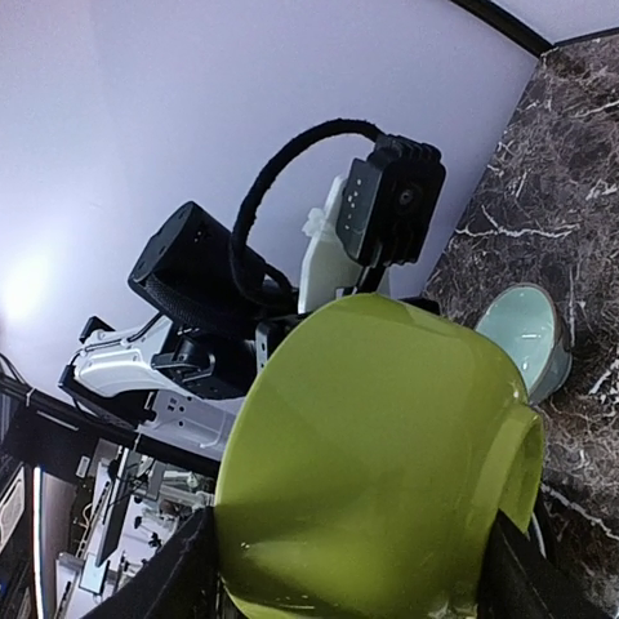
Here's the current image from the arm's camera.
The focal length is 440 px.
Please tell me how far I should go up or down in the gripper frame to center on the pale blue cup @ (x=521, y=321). Move 9.0 centimeters down.
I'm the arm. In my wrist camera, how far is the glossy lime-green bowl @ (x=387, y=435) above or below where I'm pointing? You need 2.5 centimeters up.
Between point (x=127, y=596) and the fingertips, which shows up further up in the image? The fingertips are further up in the image.
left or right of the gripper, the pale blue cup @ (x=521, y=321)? The pale blue cup @ (x=521, y=321)? right.
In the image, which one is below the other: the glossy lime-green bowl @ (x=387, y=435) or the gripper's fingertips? The gripper's fingertips appear below the glossy lime-green bowl @ (x=387, y=435) in the image.
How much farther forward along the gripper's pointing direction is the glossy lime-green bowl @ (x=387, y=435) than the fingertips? Approximately 0.8 centimeters.
